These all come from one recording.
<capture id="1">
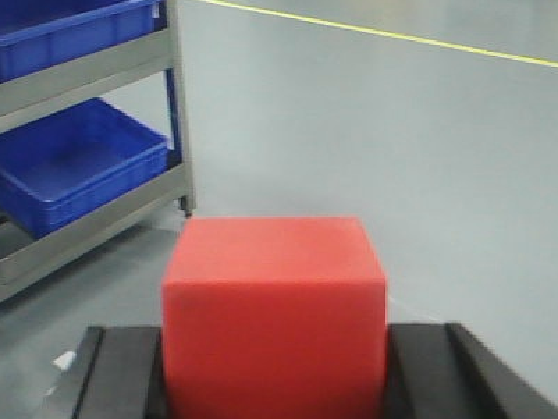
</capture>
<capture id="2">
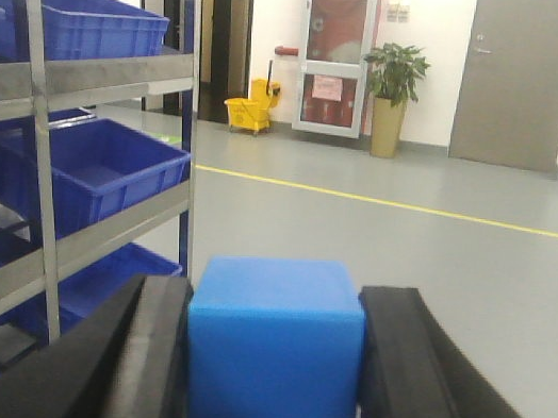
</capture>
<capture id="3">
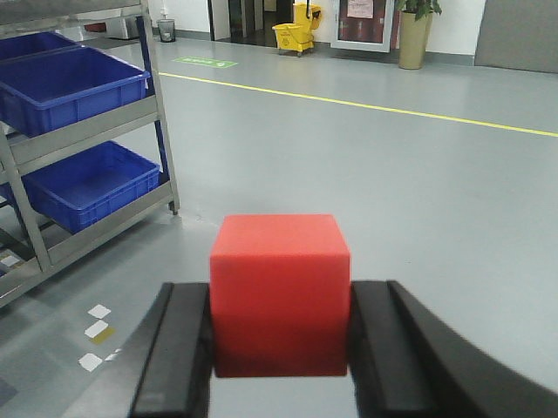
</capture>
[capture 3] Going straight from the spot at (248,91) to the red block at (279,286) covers 369.9 cm.
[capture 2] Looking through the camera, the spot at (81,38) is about 115.1 cm away.
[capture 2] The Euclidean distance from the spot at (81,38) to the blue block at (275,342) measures 120.7 cm.
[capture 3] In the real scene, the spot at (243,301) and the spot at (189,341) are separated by 3.8 cm, point to point.
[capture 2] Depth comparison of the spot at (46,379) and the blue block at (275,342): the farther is the blue block at (275,342).
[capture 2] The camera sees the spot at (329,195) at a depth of 349.5 cm.
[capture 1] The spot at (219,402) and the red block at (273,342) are 1.5 cm apart.
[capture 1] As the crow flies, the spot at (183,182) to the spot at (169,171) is 6.5 cm.
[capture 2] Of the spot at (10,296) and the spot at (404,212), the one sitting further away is the spot at (404,212).
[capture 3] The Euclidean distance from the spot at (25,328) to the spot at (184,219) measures 74.9 cm.
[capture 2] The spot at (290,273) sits 11.5 cm from the camera.
